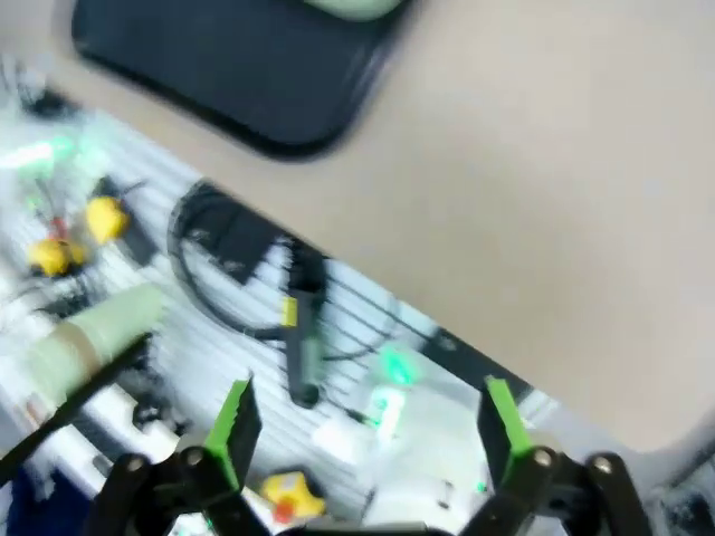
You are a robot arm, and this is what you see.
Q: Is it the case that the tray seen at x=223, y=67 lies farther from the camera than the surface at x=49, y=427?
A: No
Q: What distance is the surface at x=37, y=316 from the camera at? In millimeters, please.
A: ~648 millimeters
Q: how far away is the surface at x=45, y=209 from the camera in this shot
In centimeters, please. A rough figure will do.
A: ~52 centimeters
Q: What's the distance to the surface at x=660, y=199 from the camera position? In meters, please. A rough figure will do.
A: ~0.25 meters
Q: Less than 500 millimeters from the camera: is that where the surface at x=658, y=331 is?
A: Yes
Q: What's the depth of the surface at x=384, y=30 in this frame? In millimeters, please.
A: ~247 millimeters
